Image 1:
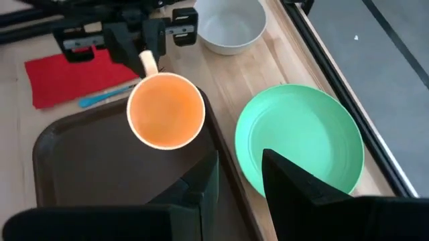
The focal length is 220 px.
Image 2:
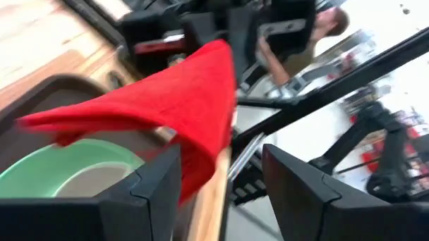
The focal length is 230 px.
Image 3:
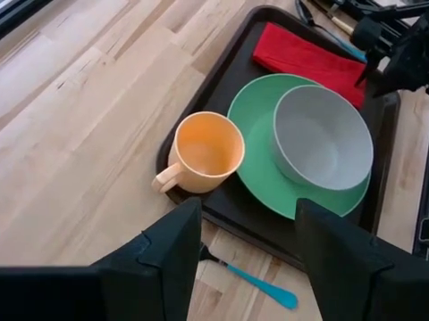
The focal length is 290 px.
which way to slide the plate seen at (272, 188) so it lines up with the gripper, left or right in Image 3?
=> Left.
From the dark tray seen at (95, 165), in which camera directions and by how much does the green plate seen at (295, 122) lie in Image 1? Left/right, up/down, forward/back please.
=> 409 mm to the right; 83 mm up; 40 mm forward.
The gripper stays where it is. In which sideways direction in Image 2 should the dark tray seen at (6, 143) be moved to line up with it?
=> Right.
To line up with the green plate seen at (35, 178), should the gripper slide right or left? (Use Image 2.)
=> Left.
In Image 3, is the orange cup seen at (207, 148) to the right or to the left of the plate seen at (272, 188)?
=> Left.
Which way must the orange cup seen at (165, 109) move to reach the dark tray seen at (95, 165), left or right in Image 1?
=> Left.
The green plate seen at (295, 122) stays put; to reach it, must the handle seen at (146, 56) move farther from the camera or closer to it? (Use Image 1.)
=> Farther.
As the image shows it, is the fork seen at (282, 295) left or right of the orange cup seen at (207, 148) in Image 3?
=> Right.
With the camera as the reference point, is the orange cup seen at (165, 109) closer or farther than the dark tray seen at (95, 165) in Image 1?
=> Closer.
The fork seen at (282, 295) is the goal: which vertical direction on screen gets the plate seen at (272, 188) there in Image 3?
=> Down.
